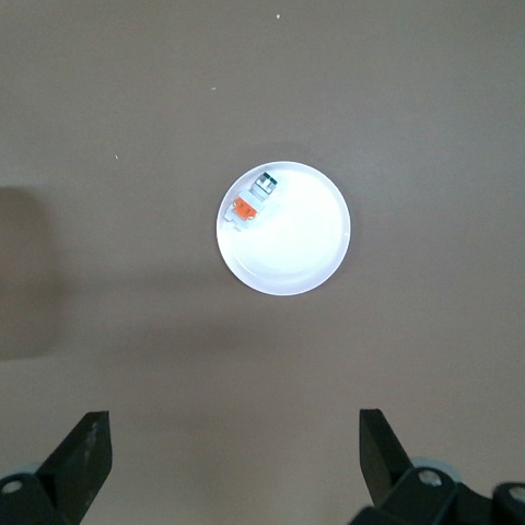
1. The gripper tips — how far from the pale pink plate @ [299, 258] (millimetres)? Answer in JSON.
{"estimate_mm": 446}
